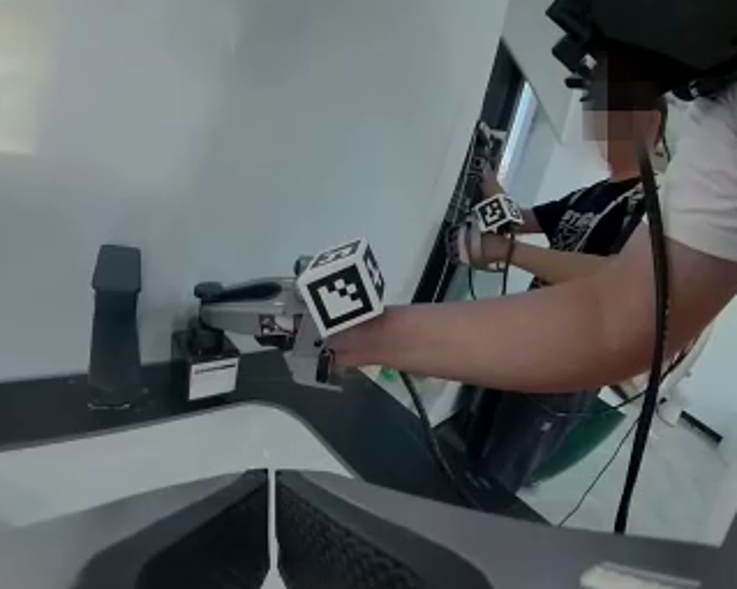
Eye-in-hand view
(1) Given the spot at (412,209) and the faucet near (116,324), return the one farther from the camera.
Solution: spot at (412,209)
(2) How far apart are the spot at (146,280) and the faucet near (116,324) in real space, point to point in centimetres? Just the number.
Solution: 11.2
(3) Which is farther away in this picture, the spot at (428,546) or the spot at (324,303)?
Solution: spot at (324,303)
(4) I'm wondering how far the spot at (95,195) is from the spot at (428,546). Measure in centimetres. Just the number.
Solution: 38.4
